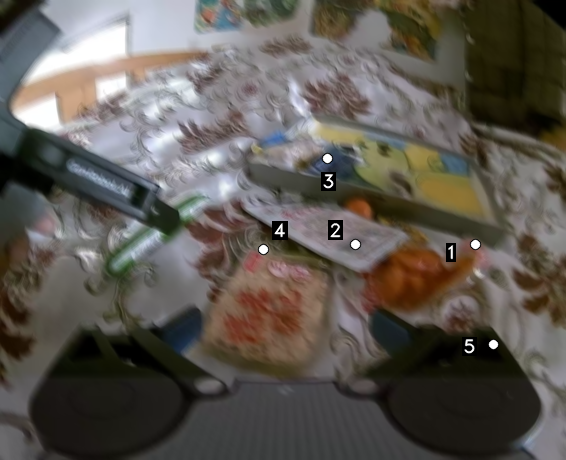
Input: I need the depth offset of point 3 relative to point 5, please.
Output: 28.9 centimeters
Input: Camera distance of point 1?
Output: 19.2 centimeters
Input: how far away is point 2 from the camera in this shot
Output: 22.0 centimeters
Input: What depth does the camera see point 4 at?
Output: 24.2 centimeters
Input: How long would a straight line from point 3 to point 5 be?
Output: 32.7 centimeters
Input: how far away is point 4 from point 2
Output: 8.4 centimeters
